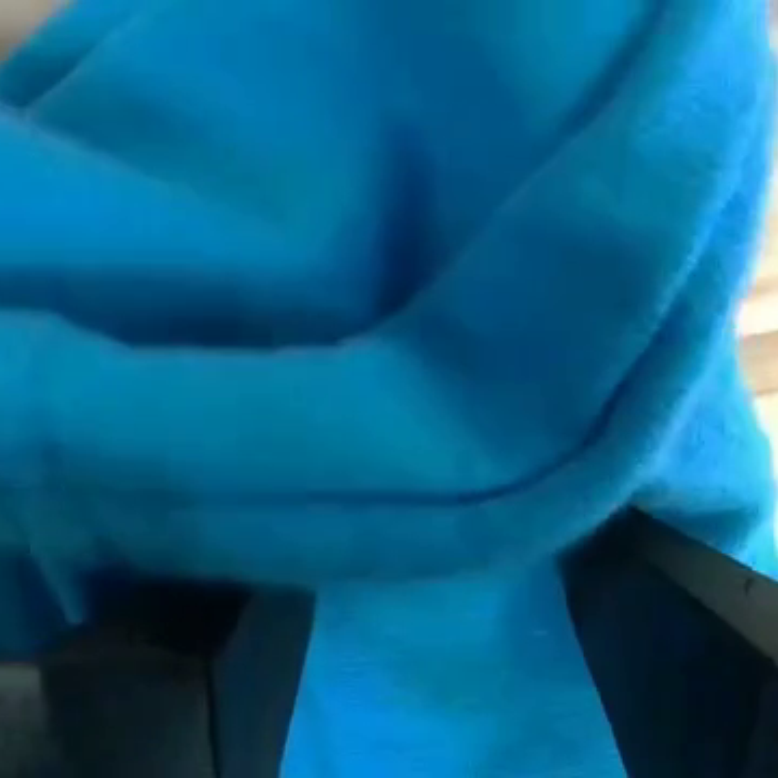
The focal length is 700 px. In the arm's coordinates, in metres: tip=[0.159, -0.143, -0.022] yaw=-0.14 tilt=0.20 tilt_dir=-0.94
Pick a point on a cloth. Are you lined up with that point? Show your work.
Cloth: pixel (431, 649)
Where the gripper would land: (445, 518)
Error right in the image ≈ -0.006 m
Error up in the image ≈ -0.011 m
Image right, in the arm's axes = (cos(yaw), sin(yaw)) = (cos(-0.14), sin(-0.14)) = (0.990, -0.140)
Image up, in the arm's axes = (-sin(yaw), cos(yaw)) = (0.140, 0.990)
Move = error right * image right + error up * image up = -0.006 * (0.990, -0.140) + (-0.011) * (0.140, 0.990) = (-0.007, -0.010) m
New position = tip + move = (0.159, -0.143) + (-0.007, -0.010) = (0.152, -0.153) m
Distance to move = sqrt((-0.007)^2 + (-0.010)^2) = 0.012 m
Lined up (within 0.02 m)? 0.012 < 0.02, so yes
